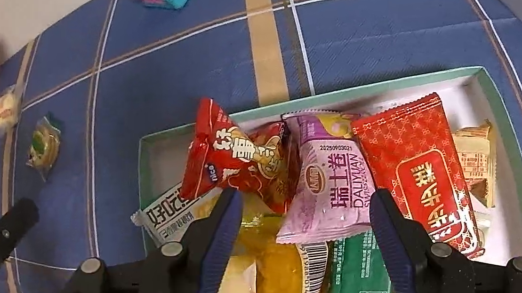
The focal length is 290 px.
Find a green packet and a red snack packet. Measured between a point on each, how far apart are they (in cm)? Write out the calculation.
Green packet: pixel (359, 292), depth ~ 15.8 cm
Red snack packet: pixel (223, 156), depth ~ 17.1 cm
Gap across the image ~ 12.2 cm
Depth gap = 17.1 - 15.8 = 1.3 cm
Distance = sqrt(gap across the image**2 + depth gap**2) = sqrt(12.2**2 + 1.3**2) = 12.3 cm
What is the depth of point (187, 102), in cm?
24.8
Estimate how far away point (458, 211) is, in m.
0.155
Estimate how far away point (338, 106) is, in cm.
21.8
